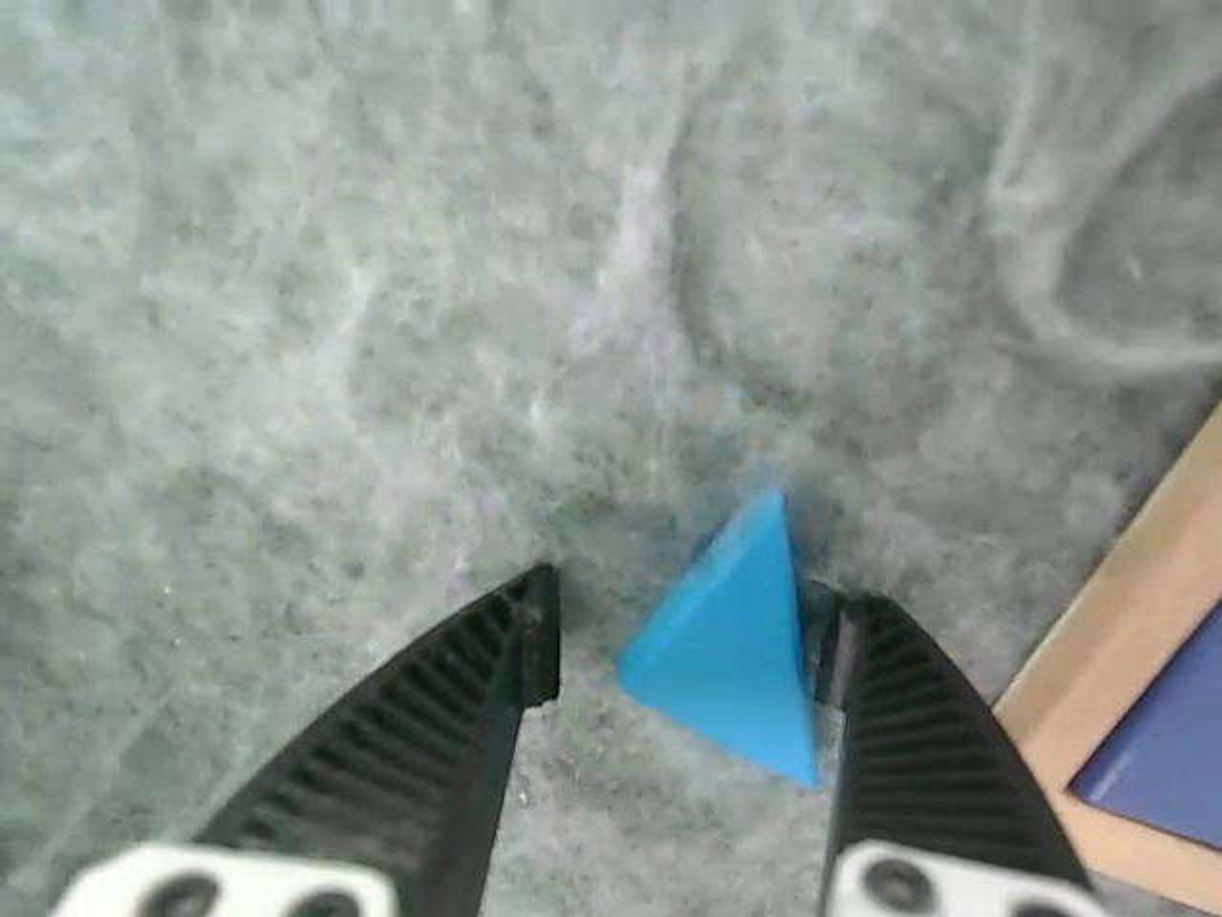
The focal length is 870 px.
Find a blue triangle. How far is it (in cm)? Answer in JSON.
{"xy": [736, 619], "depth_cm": 11.5}
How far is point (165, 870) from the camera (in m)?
0.07
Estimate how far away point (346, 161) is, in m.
0.10
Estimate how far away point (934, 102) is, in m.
0.10
